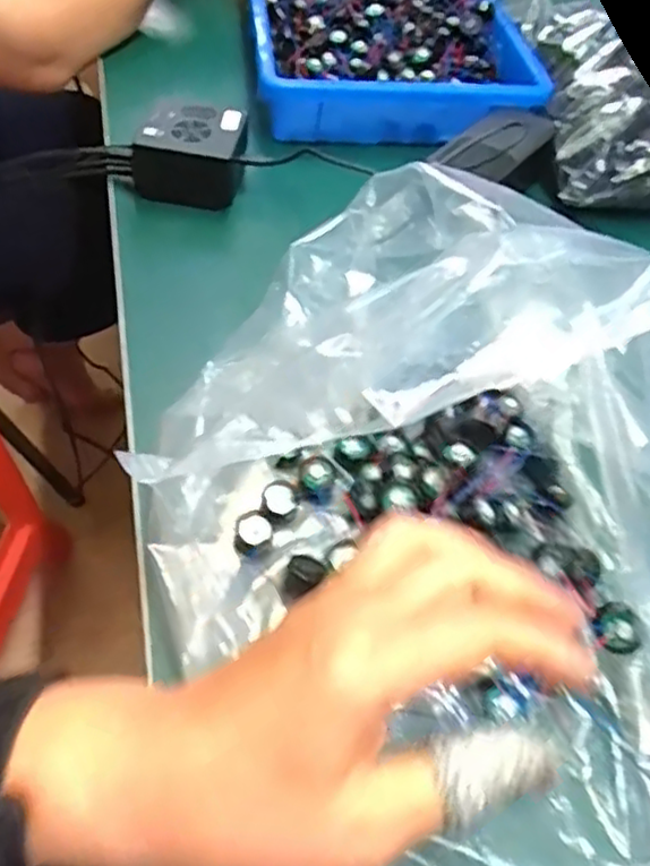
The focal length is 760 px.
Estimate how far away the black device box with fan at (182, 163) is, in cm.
60.5
